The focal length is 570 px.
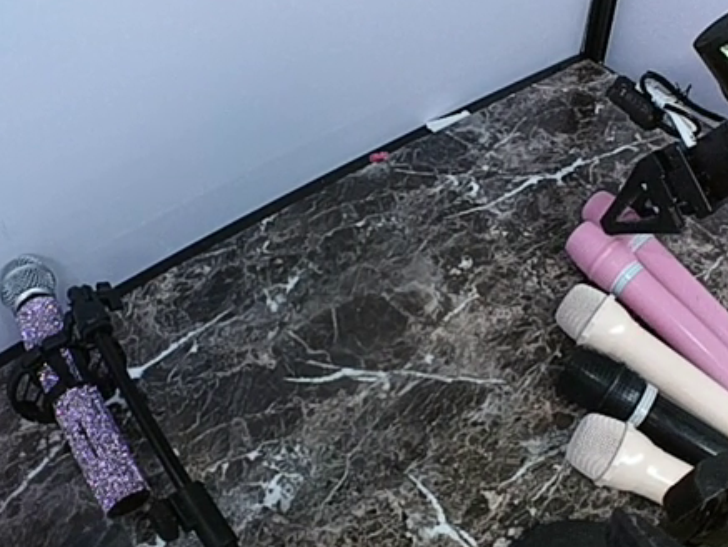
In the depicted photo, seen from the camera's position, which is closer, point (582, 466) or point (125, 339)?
point (582, 466)

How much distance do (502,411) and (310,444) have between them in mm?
146

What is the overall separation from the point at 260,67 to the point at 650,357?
0.413 m

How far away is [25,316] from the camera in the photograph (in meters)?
0.393

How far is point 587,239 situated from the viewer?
481 mm

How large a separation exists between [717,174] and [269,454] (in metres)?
0.411

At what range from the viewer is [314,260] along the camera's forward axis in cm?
52.4

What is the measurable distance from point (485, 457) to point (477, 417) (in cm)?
3.3

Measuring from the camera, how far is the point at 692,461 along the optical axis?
351 millimetres

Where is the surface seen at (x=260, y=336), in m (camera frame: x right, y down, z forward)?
(-0.086, 0.052, 0.470)

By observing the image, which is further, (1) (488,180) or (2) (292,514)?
(1) (488,180)

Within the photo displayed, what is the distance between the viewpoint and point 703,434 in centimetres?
35.4

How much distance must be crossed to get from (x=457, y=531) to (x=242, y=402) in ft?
0.615

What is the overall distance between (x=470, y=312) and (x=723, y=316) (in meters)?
0.225

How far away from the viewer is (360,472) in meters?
0.389

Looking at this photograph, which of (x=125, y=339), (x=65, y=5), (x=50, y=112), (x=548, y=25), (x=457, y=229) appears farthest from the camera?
(x=548, y=25)

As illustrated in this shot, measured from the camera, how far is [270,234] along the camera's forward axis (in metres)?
0.548

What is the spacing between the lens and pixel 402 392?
17.00 inches

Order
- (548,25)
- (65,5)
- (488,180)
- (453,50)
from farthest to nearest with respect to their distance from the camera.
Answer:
(548,25) → (453,50) → (488,180) → (65,5)

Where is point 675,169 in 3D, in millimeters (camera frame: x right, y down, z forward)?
(248, -81, 403)

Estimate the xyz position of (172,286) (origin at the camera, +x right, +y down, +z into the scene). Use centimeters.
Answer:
(-17.6, 1.2, 50.8)

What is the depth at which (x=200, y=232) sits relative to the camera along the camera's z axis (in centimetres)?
55.8
